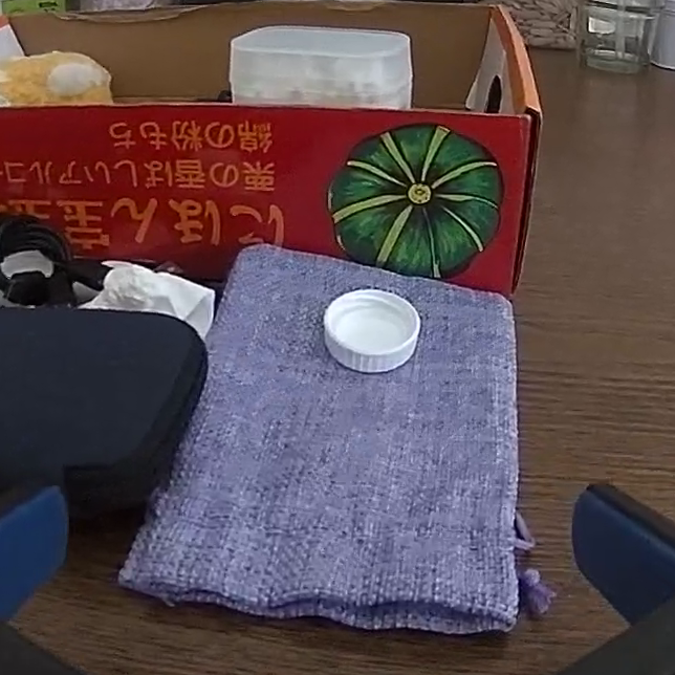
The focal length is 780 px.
camera to the cardboard box at (172, 173) distance pls Answer: 268 millimeters
how far away is the white cap at (370, 329) from the camera in this shot Answer: 244 millimeters
Estimate depth: the plush toy at (56, 78). Answer: 378 millimeters
Tell me how wide the white cap at (370, 329) is. Answer: 30 millimeters
